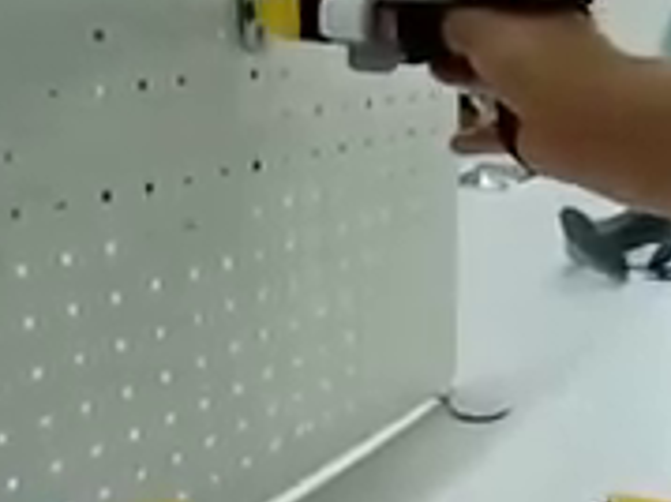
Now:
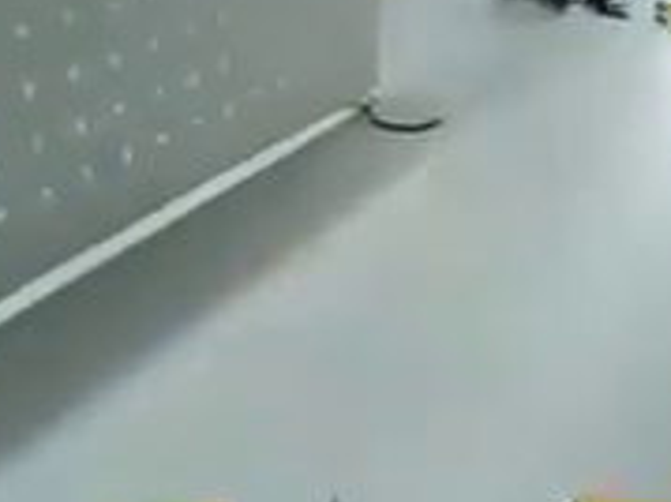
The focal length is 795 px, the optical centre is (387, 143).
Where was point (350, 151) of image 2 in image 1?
[432, 442]
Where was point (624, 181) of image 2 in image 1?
[667, 457]
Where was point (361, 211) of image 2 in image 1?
[440, 498]
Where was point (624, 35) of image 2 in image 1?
out of view
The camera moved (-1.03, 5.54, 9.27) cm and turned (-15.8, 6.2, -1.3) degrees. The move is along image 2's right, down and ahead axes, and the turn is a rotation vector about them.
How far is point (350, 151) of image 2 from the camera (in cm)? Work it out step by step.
In image 1: (432, 442)
Lens distortion: too large to triangulate
Depth ≈ 51.2 cm
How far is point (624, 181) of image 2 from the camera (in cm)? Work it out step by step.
In image 1: (667, 457)
Lens distortion: too large to triangulate
Depth ≈ 48.5 cm
